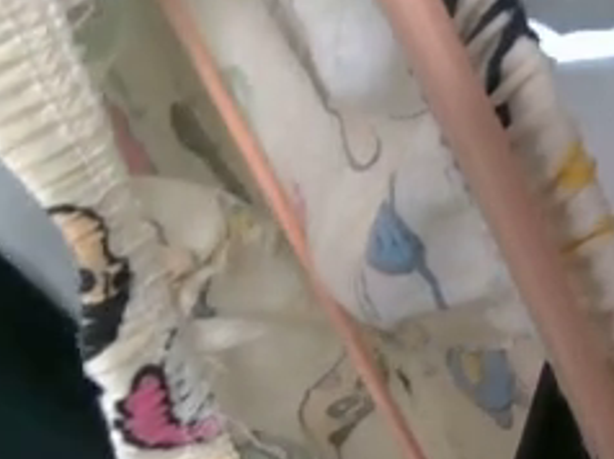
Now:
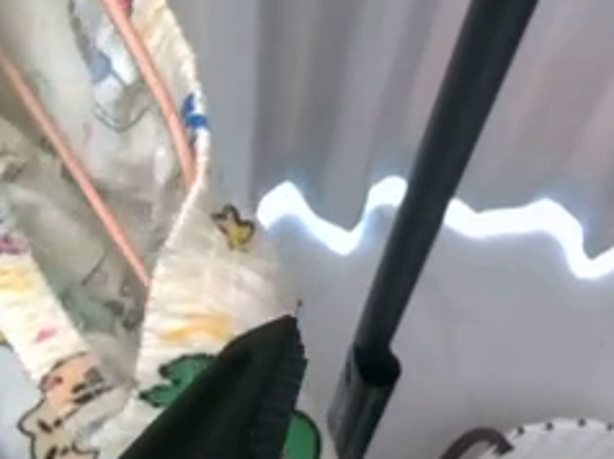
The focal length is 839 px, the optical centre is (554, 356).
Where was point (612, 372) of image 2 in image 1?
out of view
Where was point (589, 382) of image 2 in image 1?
out of view
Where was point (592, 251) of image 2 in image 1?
out of view
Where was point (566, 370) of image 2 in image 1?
out of view
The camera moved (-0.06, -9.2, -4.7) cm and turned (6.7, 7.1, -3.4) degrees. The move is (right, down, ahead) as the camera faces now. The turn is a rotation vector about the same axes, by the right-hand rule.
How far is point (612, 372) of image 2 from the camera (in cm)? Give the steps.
In image 1: out of view, so can't triangulate
Estimated depth ≈ 144.5 cm
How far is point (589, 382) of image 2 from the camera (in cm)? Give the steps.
In image 1: out of view, so can't triangulate
Estimated depth ≈ 142.0 cm
